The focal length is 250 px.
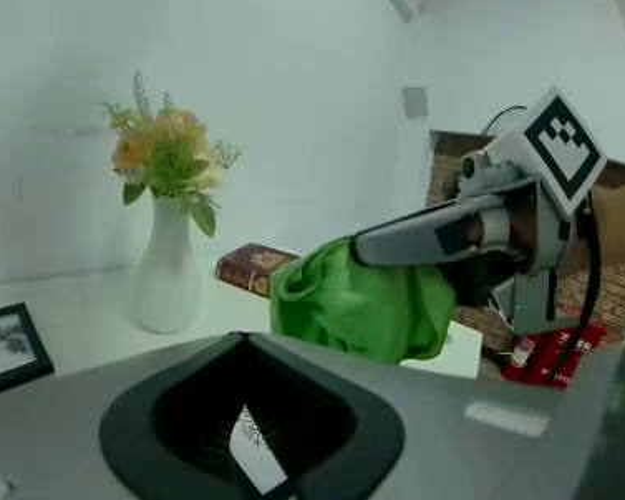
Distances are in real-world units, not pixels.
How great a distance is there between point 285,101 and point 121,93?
472mm

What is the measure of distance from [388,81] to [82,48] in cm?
143.8

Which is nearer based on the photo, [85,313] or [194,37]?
[85,313]

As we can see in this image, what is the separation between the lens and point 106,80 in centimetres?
27.9

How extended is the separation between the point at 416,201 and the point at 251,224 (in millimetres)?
1461

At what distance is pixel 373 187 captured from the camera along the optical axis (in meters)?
1.373

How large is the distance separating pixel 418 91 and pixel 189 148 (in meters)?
1.769

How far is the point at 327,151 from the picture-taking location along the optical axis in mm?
913

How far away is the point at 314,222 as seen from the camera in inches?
38.28

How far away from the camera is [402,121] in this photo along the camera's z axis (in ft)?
5.081

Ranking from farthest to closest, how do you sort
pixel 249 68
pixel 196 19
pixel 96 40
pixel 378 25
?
1. pixel 378 25
2. pixel 249 68
3. pixel 196 19
4. pixel 96 40

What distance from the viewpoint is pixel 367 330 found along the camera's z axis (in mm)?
197

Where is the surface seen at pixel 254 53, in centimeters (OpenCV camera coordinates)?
(-12.2, -50.7, 51.8)

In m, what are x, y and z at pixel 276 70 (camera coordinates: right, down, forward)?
(-0.077, -0.504, 0.595)

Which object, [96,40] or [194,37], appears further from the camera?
[194,37]

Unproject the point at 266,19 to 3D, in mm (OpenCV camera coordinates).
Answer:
(-84, -622, 505)

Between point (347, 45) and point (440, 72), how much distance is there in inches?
40.20

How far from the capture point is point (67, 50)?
20.0 cm

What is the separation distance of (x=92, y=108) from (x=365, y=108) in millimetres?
1103

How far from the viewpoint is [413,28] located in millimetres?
1374

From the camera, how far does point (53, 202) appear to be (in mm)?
278

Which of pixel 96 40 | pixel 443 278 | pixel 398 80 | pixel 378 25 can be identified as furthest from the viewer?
pixel 398 80
